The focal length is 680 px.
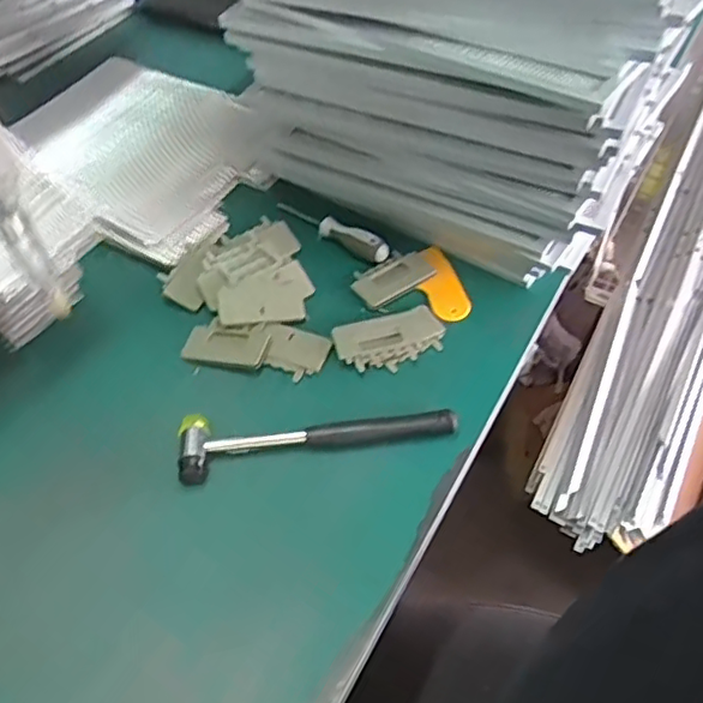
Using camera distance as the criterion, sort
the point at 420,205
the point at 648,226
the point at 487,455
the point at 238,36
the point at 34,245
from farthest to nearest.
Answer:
1. the point at 487,455
2. the point at 648,226
3. the point at 420,205
4. the point at 238,36
5. the point at 34,245

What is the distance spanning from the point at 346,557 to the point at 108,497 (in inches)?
9.43

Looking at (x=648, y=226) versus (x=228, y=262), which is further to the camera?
(x=648, y=226)

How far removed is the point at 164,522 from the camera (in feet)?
2.20

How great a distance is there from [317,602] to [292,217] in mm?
422

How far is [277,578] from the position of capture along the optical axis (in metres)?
0.67

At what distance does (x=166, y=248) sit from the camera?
2.420 feet

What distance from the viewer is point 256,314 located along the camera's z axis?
691mm

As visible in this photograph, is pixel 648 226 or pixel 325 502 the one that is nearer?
pixel 325 502

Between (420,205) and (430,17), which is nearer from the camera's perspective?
(430,17)

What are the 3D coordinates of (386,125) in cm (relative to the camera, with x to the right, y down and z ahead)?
(3.3, -20.9, 62.9)

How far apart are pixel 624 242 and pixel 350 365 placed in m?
0.64

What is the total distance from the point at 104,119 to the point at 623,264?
82.6 centimetres

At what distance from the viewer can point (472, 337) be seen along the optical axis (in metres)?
0.66

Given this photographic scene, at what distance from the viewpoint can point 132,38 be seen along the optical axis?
1.09 metres

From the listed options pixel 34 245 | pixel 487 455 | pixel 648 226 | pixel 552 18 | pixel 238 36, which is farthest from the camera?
pixel 487 455

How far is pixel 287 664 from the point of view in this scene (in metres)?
0.67

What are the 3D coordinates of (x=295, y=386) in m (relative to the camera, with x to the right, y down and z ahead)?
(-0.054, 0.034, 0.658)

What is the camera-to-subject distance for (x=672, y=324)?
90.3 centimetres

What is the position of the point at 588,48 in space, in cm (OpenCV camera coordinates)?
(17.0, -21.8, 48.9)

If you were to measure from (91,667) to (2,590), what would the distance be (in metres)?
0.11

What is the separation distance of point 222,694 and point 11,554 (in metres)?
0.24

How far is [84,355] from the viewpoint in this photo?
27.17 inches
